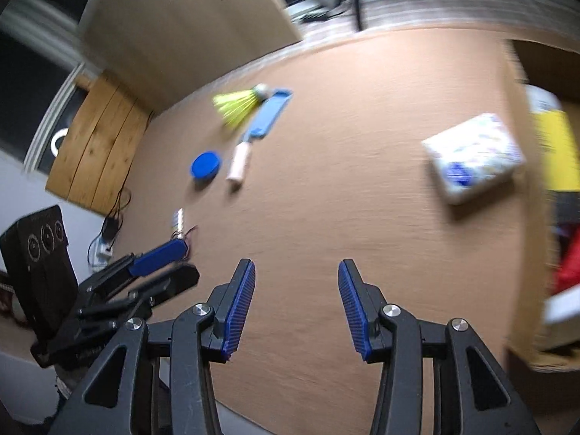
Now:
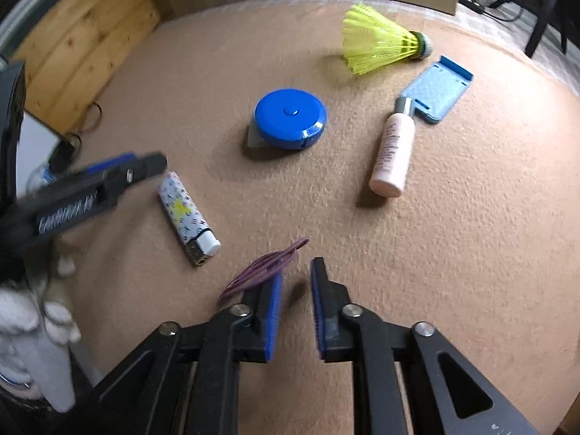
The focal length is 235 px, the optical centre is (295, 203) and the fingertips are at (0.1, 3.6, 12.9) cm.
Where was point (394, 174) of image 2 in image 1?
[236, 172]
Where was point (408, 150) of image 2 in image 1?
[245, 157]
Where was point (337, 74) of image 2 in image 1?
[228, 132]
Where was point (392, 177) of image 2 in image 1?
[232, 175]
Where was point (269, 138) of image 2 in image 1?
[199, 179]
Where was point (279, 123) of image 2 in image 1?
[199, 170]
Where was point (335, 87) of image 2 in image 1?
[226, 140]
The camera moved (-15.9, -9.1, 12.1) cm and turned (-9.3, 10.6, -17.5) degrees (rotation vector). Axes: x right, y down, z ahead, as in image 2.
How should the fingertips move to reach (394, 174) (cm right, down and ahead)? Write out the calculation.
In image 1: (236, 172)
Lens distortion: small
Without the rotation = (236, 172) rotated by (9.3, -10.6, 17.5) degrees = (204, 104)
Disparity in x = 204 - 394 = -190 px
Pixels from centre = 204 - 295 = -91 px
Depth = (focal length * move right - pixels from centre * move ahead) / disparity = (235 * (-15.9) - (-91) * 12.1) / (-190) = (-3736.5 - (-1101.1)) / (-190) = -2635.4 / (-190) = 13.9 cm
Right of the camera ~ 6.3 cm
Down from the camera ~ -1.8 cm
From the fingertips = (right, down, depth) - fingertips = (6.3, -1.8, 13.9) - (0.1, 3.6, 12.9) = (6.2, -5.4, 1.0) cm
Between the fingers? no
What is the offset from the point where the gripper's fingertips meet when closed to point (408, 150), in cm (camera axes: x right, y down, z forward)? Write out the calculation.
In image 1: (245, 157)
Lens distortion: too large to triangulate
Estimated depth ~ 14.0 cm
Right of the camera ~ 7.5 cm
Down from the camera ~ -3.5 cm
From the fingertips = (right, down, depth) - fingertips = (7.5, -3.5, 14.0) - (0.1, 3.6, 12.9) = (7.4, -7.1, 1.1) cm
Between the fingers? no
